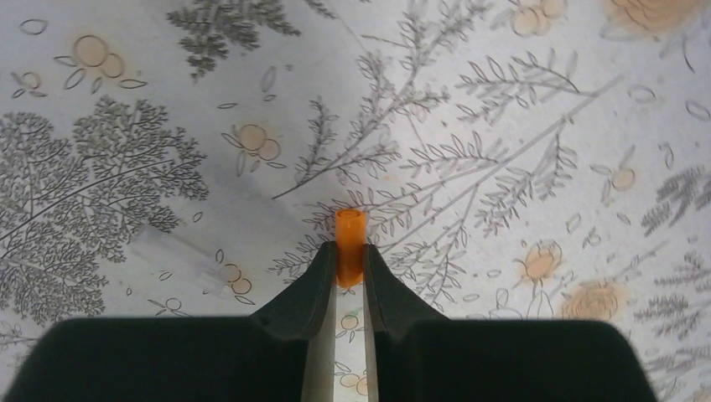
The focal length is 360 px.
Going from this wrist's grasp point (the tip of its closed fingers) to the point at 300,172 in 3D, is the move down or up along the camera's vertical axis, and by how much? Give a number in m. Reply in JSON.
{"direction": "up", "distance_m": 0.031}

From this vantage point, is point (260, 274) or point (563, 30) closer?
point (563, 30)

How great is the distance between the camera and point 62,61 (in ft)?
0.403

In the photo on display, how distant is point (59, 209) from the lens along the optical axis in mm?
142

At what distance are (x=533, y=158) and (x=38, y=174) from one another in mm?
192

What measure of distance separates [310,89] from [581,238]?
131mm

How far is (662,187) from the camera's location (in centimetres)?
14.9

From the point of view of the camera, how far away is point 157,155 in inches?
5.35

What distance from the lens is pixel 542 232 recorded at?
0.155 meters

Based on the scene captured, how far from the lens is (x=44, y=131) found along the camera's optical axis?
0.131m

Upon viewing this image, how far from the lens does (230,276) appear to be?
15.7 cm

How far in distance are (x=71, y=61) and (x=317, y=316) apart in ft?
0.410

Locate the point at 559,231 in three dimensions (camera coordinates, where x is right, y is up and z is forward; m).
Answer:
(0.087, -0.012, 0.155)

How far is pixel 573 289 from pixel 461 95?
4.19 inches

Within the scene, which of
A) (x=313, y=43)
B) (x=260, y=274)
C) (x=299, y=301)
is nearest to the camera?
(x=299, y=301)

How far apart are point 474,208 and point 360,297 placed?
6.4 centimetres

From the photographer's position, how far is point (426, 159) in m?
0.141

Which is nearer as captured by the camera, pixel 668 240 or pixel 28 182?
pixel 28 182

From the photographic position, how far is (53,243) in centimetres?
14.8

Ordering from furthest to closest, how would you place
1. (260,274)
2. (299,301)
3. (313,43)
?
1. (260,274)
2. (313,43)
3. (299,301)

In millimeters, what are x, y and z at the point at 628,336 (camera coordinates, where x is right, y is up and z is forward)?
(136, -66, 178)

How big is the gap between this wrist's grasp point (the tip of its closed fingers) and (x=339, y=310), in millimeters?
34

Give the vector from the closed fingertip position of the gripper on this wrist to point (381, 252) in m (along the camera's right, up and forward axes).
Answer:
(0.012, -0.002, 0.006)

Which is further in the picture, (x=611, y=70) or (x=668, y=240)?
(x=668, y=240)

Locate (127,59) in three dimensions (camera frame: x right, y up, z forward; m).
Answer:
(-0.080, 0.050, 0.123)

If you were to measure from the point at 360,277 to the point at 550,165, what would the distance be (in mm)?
90

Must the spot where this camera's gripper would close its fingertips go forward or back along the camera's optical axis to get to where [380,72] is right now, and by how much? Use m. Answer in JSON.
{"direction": "back", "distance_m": 0.021}
